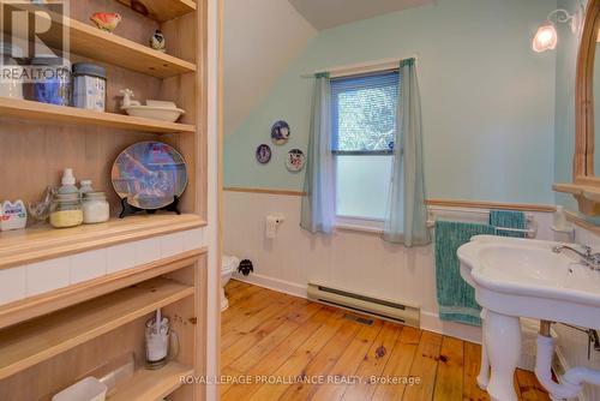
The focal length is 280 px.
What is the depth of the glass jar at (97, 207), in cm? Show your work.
Edges: (96, 191), (96, 223)
Real size: about 10.3 cm
Size in the image = 223 - 191 = 32 px
Depth = focal length * real size / size in the image = 280 * 10.3 / 32 = 90.1 cm
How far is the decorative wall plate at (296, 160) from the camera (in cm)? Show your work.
Edges: (295, 148), (295, 173)
Real size: about 22.6 cm
Size in the image = 173 - 148 = 25 px
Depth = focal length * real size / size in the image = 280 * 22.6 / 25 = 253.1 cm
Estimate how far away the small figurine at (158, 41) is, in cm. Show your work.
Edges: (158, 29), (158, 50)
Real size: about 8.0 cm
Size in the image = 50 - 29 = 21 px
Depth = focal length * real size / size in the image = 280 * 8.0 / 21 = 106.7 cm
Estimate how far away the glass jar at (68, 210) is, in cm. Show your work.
Edges: (66, 194), (66, 227)
Real size: about 10.0 cm
Size in the image = 227 - 194 = 33 px
Depth = focal length * real size / size in the image = 280 * 10.0 / 33 = 84.8 cm
